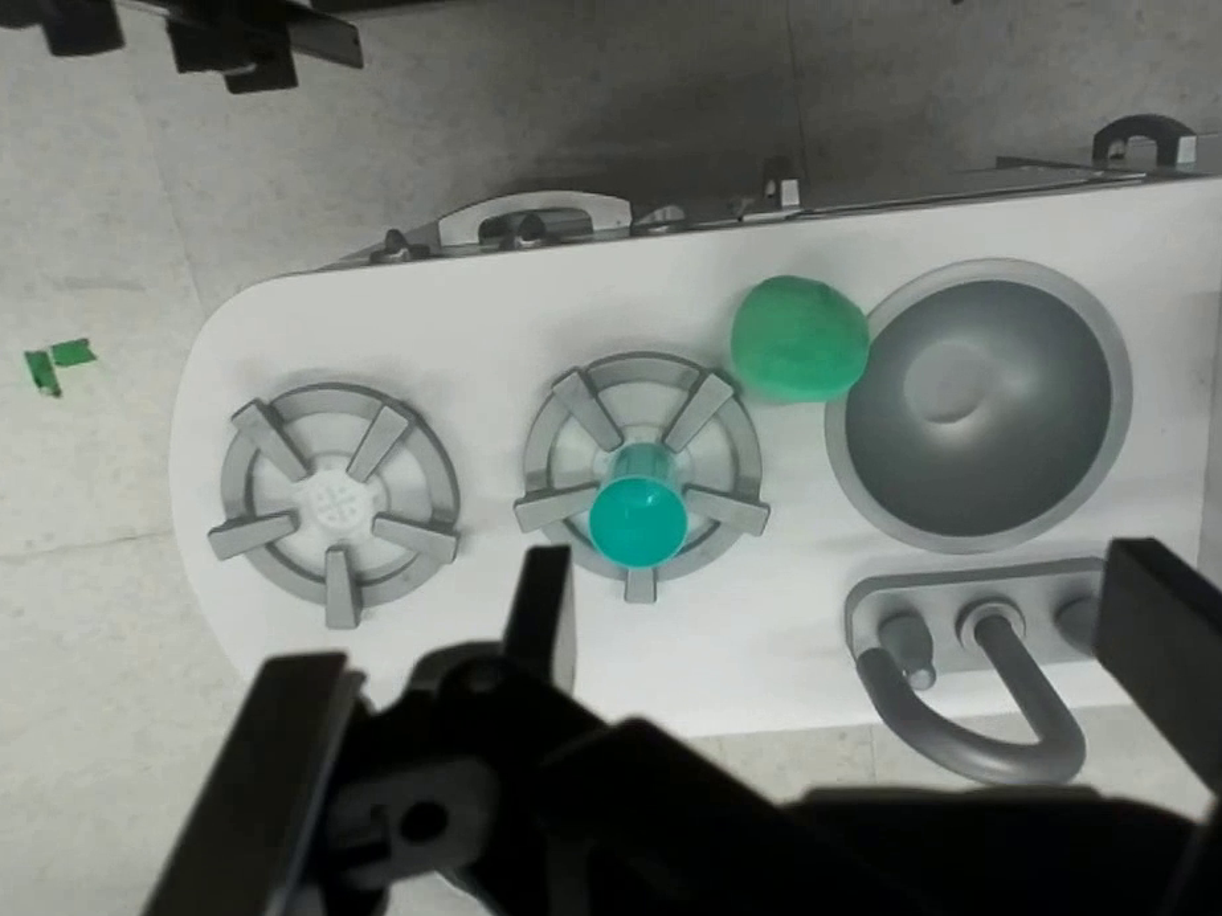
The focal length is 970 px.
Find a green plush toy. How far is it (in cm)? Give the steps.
Location: (801, 339)
Edge pixels: (730, 340), (870, 340)
Size in pixels = 870 - 730 = 140 px
Real size: about 7.2 cm
Distance from the camera = focal length * real size / size in pixels = 970 * 7.2 / 140 = 49.9 cm
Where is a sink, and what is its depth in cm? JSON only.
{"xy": [1004, 424], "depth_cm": 55.0}
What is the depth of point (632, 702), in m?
0.620
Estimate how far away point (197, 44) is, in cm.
34.7
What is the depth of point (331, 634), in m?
0.615
